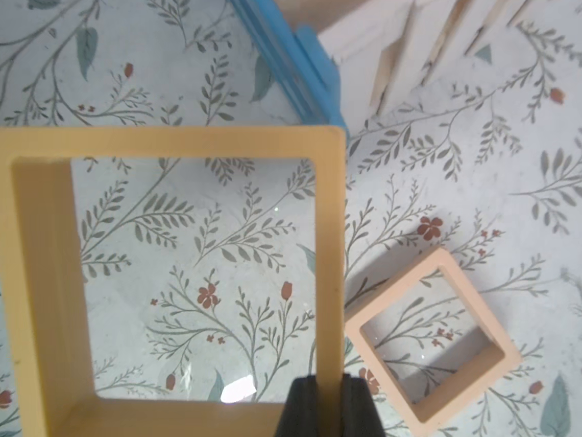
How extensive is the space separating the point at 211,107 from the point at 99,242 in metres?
0.105

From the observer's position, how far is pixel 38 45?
0.239 m

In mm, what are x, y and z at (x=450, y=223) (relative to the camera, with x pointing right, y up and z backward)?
(96, -3, -197)

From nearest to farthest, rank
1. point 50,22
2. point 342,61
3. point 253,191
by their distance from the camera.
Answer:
1. point 342,61
2. point 253,191
3. point 50,22

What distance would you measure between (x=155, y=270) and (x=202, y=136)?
14.9 centimetres

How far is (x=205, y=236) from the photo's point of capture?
0.718 feet

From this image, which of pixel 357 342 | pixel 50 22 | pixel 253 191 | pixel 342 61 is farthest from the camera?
pixel 50 22

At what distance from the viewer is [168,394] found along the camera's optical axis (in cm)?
22.0

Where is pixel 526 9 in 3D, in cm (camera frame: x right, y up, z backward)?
(13.4, 11.1, -17.7)

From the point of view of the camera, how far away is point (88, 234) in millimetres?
229

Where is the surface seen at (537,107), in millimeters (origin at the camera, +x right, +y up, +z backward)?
(151, 63, -191)

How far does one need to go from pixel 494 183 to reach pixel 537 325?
8.2 cm

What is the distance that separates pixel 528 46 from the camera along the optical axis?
0.192 meters

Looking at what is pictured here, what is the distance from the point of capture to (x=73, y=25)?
0.773 feet

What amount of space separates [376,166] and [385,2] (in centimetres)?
10.7

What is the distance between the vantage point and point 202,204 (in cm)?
22.0

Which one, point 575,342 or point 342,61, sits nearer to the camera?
point 342,61

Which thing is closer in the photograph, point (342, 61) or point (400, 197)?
point (342, 61)

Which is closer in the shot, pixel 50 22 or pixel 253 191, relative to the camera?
pixel 253 191

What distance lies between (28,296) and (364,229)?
154 millimetres

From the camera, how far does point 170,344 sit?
220 mm

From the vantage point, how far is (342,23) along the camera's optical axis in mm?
108

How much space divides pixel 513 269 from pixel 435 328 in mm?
57
